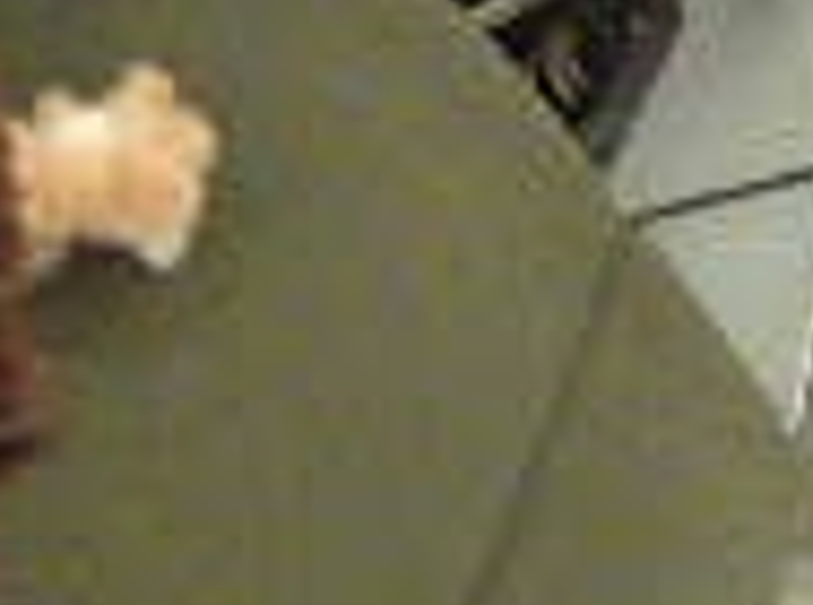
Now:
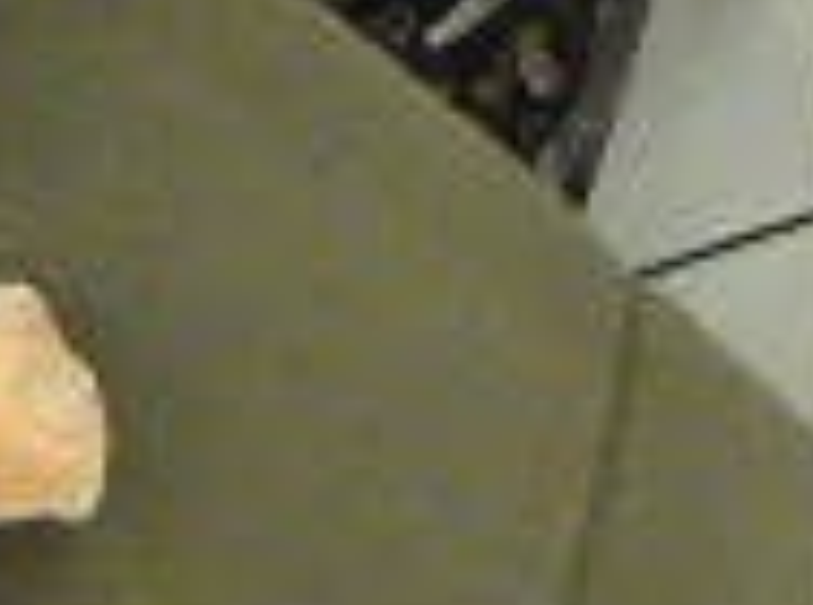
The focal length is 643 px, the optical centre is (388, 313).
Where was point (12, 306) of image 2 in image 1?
[146, 77]
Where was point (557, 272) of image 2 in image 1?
[559, 196]
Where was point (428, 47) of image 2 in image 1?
[471, 15]
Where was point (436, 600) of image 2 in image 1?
[422, 436]
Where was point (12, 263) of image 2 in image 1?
[126, 81]
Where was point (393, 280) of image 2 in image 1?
[423, 166]
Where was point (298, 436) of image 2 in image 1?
[331, 268]
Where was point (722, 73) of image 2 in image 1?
[743, 99]
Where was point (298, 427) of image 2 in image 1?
[332, 261]
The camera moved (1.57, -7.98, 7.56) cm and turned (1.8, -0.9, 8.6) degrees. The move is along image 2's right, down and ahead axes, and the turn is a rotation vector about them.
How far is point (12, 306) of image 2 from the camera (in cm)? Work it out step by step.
In image 1: (146, 77)
Lens distortion: too large to triangulate
Estimated depth ≈ 23.4 cm
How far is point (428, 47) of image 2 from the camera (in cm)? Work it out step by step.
In image 1: (471, 15)
Lens distortion: too large to triangulate
Estimated depth ≈ 547.2 cm
